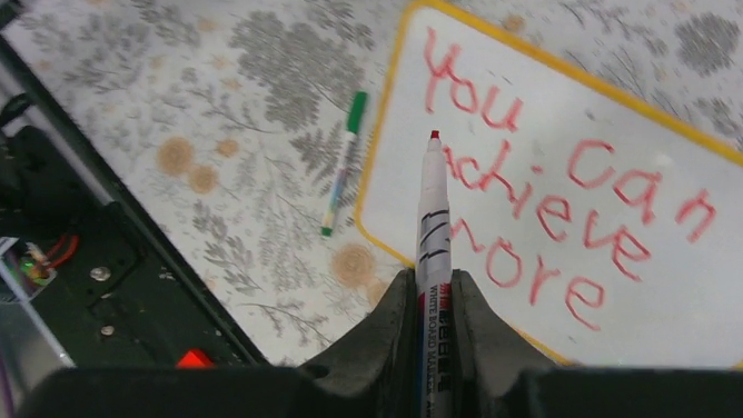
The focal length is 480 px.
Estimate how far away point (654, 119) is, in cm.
25.9
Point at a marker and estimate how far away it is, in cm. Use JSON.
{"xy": [354, 117], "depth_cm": 45.4}
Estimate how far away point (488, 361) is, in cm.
7.7
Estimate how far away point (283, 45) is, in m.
0.485
